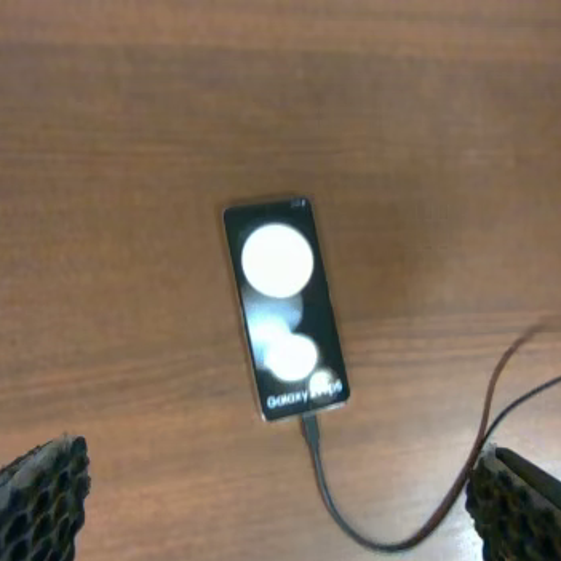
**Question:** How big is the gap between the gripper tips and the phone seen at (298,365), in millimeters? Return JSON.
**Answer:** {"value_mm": 302}

